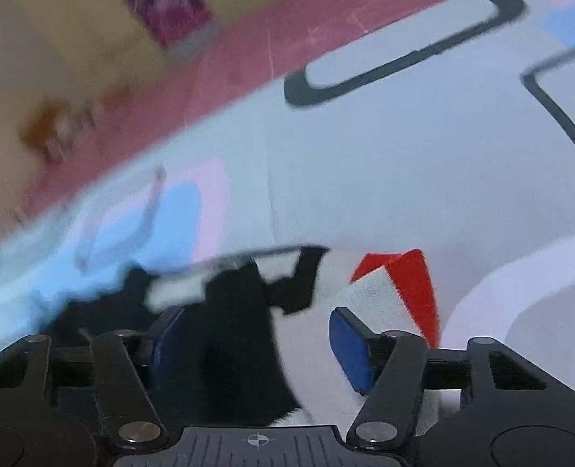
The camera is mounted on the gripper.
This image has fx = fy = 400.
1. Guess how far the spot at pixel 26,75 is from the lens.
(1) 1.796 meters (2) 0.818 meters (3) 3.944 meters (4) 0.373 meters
(1) 1.796 meters
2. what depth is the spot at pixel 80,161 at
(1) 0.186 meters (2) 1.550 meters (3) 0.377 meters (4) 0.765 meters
(2) 1.550 meters
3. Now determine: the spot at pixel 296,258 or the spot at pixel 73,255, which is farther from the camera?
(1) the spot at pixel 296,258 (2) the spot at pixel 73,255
(2) the spot at pixel 73,255
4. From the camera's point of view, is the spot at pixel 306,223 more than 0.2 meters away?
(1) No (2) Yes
(2) Yes
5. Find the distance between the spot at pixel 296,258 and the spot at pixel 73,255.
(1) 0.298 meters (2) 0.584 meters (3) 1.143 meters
(1) 0.298 meters
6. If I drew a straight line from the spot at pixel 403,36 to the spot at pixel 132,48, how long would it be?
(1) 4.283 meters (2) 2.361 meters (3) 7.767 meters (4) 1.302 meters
(2) 2.361 meters
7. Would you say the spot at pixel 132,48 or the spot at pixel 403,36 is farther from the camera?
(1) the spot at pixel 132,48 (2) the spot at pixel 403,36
(1) the spot at pixel 132,48
